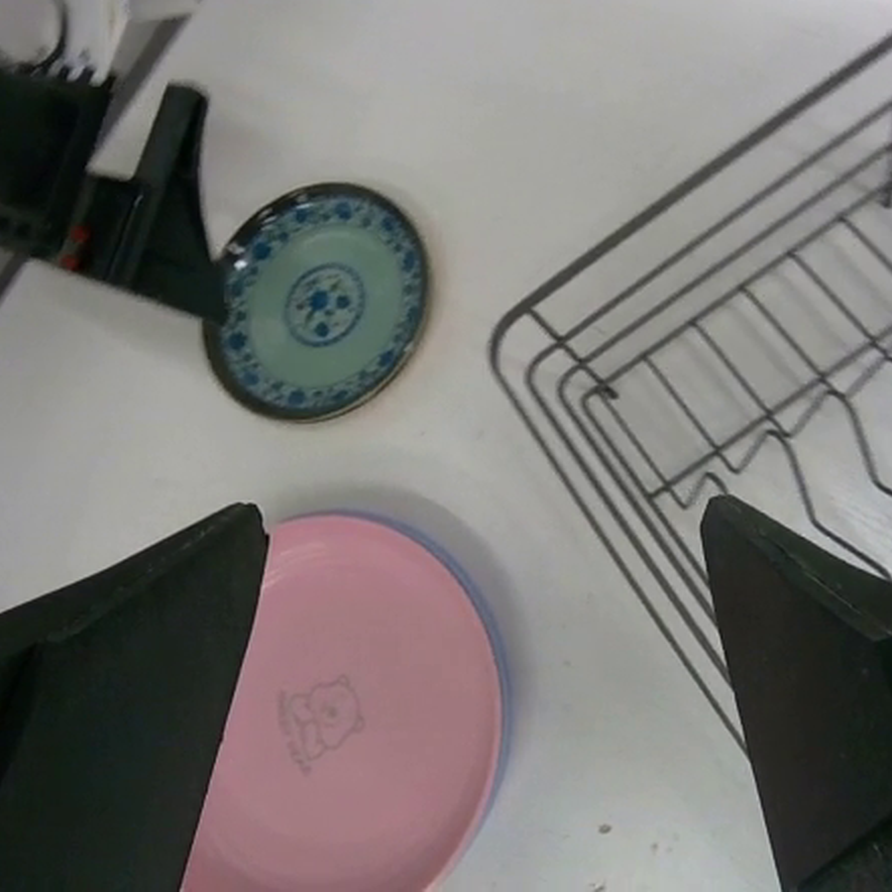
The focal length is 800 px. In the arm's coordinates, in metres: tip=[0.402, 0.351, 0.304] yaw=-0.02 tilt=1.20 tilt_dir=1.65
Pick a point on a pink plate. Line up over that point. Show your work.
Pink plate: at (356, 731)
Going straight down, the gripper lands at: (642, 610)
Gap right in the picture: about -0.147 m
Gap up in the picture: about -0.057 m
Picture right, in the arm's axes = (cos(yaw), sin(yaw)) = (cos(-0.02), sin(-0.02)) = (1.000, -0.020)
Picture up, in the arm's axes = (-sin(yaw), cos(yaw)) = (0.020, 1.000)
Move = gap right * picture right + gap up * picture up = -0.147 * (1.000, -0.020) + (-0.057) * (0.020, 1.000) = (-0.148, -0.054) m
Goal = tip + move = (0.402, 0.351) + (-0.148, -0.054) = (0.254, 0.297) m
Length of the move = sqrt((-0.148)^2 + (-0.054)^2) = 0.158 m
Lined up before moving (within 0.02 m)? 0.158 >= 0.02, so no
